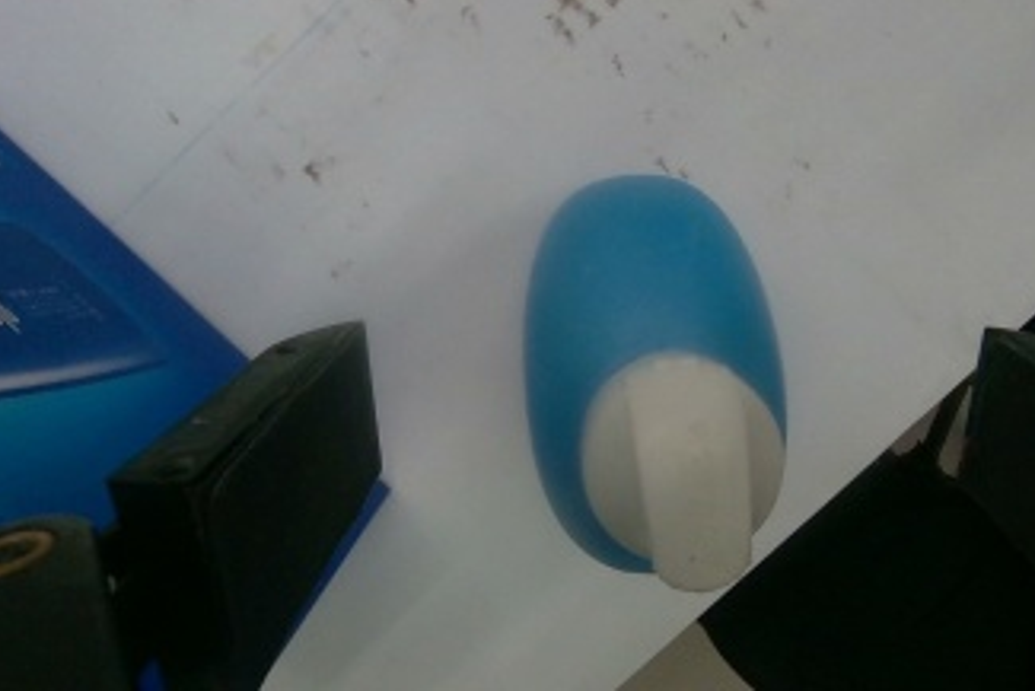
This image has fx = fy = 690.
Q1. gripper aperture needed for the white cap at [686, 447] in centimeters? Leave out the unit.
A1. 3.2

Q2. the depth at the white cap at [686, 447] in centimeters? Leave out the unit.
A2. 10.2

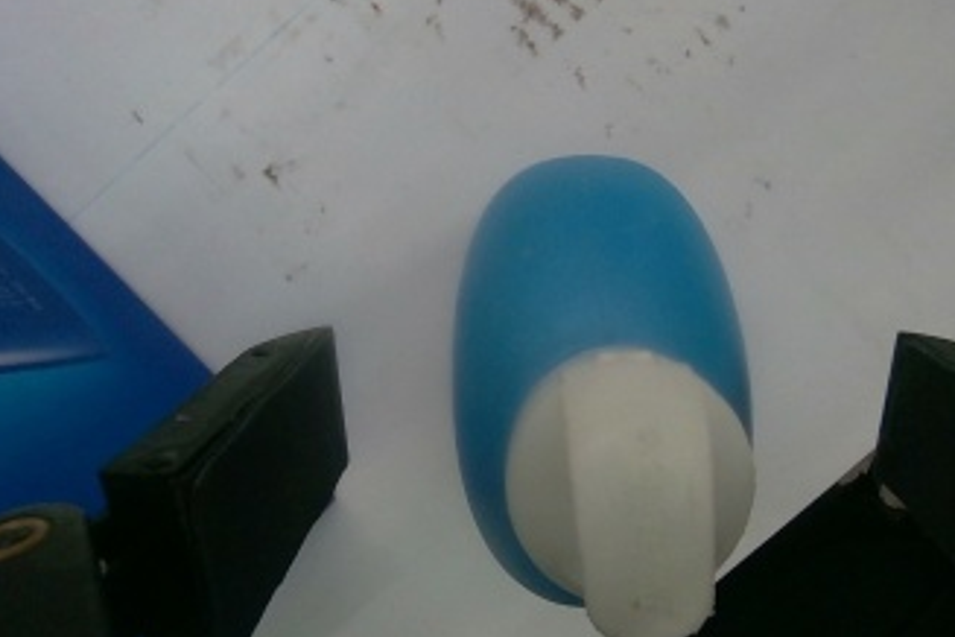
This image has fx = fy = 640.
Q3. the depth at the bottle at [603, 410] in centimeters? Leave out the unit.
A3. 7.8

